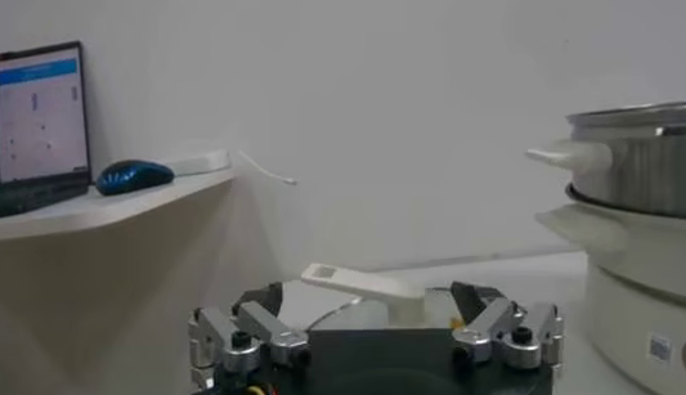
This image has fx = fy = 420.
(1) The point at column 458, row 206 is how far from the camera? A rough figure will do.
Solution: 0.68 meters
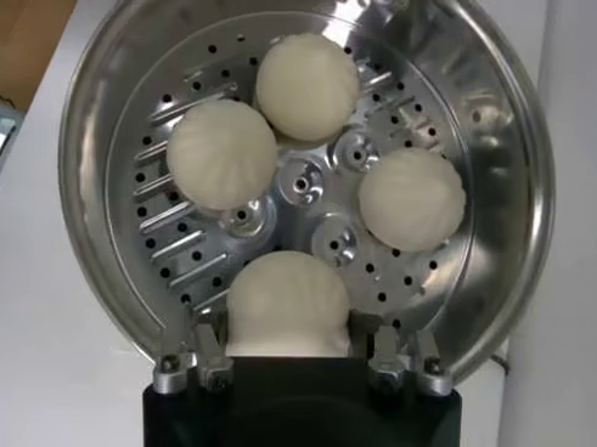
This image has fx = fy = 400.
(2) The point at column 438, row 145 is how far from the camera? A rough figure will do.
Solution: 0.32 meters
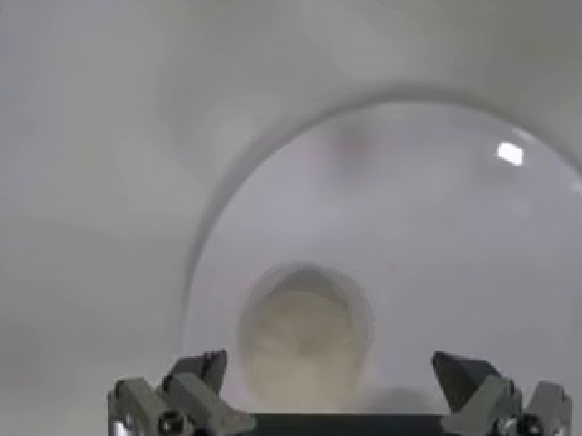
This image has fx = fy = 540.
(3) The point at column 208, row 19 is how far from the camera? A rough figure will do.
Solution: 0.39 meters
